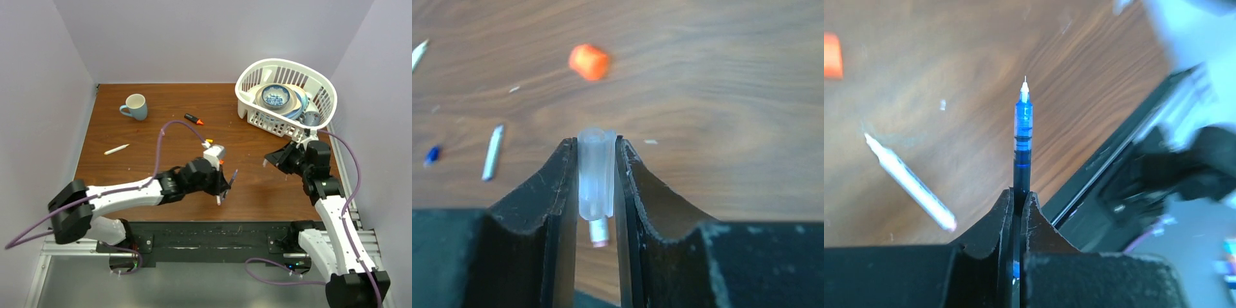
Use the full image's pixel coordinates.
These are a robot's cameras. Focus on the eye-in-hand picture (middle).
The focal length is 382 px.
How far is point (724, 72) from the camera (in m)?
0.293
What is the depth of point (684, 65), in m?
0.316
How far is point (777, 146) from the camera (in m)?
0.267
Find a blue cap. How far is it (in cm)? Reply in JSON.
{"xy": [431, 154], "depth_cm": 62.6}
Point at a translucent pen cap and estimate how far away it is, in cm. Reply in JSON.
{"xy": [595, 170], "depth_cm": 15.0}
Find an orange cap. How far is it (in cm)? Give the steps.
Position in the image: (590, 62)
Edge pixels: (581, 76), (598, 47)
Size in the image = sqrt((598 - 581)**2 + (76 - 47)**2) = 34 px
True size ~ 3.3 cm
Distance from the camera = focal length * true size / size in the image = 382 * 3.3 / 34 = 37.1 cm
